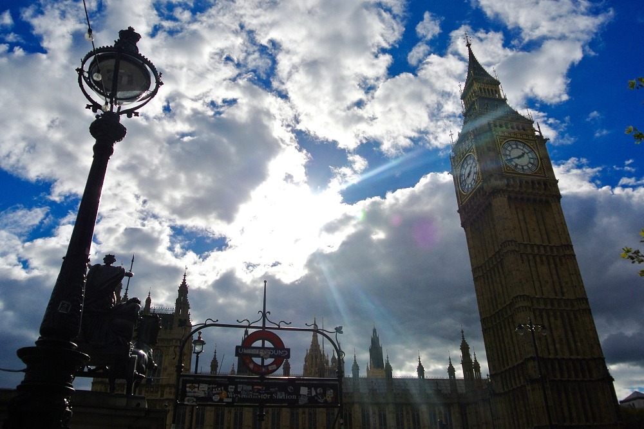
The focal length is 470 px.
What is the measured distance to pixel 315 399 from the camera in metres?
16.4

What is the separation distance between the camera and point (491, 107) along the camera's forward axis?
233 ft

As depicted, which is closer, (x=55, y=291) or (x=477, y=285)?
(x=55, y=291)

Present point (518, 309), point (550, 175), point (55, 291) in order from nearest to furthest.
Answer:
point (55, 291) → point (518, 309) → point (550, 175)

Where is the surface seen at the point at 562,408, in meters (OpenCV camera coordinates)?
(25.12, 20.31, 48.62)

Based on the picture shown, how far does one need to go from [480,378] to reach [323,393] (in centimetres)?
5818

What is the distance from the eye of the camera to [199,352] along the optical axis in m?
20.1

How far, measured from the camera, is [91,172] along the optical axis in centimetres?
752

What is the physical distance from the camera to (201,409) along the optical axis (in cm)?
5784

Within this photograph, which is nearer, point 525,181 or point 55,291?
point 55,291

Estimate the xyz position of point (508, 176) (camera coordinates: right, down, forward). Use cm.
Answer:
(2456, -501, 6134)

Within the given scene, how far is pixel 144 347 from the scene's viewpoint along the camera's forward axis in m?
14.4

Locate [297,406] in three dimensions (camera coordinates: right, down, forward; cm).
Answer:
(-86, 666, 1609)

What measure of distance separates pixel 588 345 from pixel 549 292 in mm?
6923

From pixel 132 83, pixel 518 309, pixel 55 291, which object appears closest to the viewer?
pixel 55 291

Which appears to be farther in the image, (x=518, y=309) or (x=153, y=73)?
(x=518, y=309)

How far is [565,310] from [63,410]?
192ft

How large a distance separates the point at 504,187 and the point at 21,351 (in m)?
60.9

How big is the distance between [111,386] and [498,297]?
54529mm

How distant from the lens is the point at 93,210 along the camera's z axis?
23.6 feet

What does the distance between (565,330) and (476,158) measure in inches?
958

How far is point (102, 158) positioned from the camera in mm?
7684

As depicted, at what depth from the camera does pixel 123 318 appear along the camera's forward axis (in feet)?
41.4
